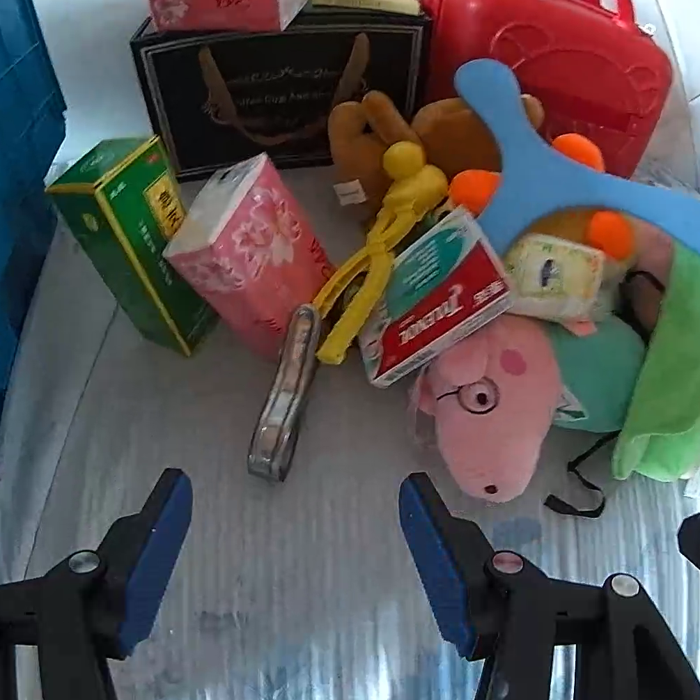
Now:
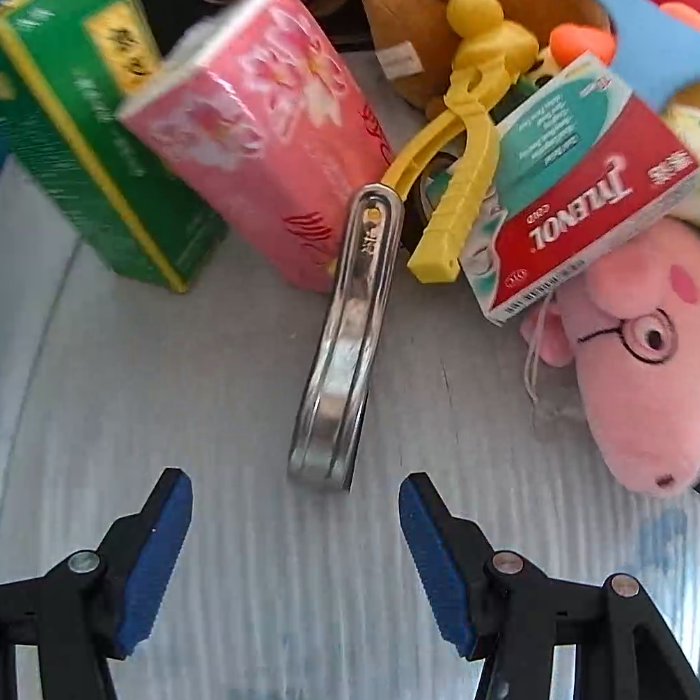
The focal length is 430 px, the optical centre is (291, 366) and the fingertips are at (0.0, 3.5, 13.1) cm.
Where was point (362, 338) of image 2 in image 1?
[294, 392]
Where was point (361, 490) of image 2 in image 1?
[293, 481]
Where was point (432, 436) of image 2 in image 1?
[342, 452]
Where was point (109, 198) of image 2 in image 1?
[152, 297]
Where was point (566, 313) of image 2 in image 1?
[431, 380]
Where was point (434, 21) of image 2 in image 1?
[377, 162]
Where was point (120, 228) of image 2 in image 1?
[155, 313]
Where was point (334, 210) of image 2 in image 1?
[284, 316]
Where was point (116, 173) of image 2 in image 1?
[156, 282]
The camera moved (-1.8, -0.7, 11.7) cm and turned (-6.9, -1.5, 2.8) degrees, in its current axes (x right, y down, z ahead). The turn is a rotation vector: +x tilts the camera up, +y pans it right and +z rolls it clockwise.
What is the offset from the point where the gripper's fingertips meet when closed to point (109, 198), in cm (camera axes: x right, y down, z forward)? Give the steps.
Same point in image 1: (152, 297)
Lens distortion: too large to triangulate
Depth by eye: about 15.3 cm
Right of the camera: about -7.4 cm
Down from the camera: about -6.8 cm
From the fingertips = (right, down, depth) - fingertips = (-7.4, -6.8, 15.3) - (0.0, 3.5, 13.1) = (-7.4, -10.3, 2.2) cm
Would the fingertips close on that exact spot? no
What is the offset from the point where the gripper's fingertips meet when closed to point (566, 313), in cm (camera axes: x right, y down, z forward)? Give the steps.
Same point in image 1: (431, 380)
Lens distortion: too large to triangulate
Depth by eye: about 14.0 cm
Right of the camera: about 10.6 cm
Down from the camera: about -2.0 cm
From the fingertips = (right, down, depth) - fingertips = (10.6, -2.0, 14.0) - (0.0, 3.5, 13.1) = (10.6, -5.5, 0.9) cm
Would the fingertips close on that exact spot? no
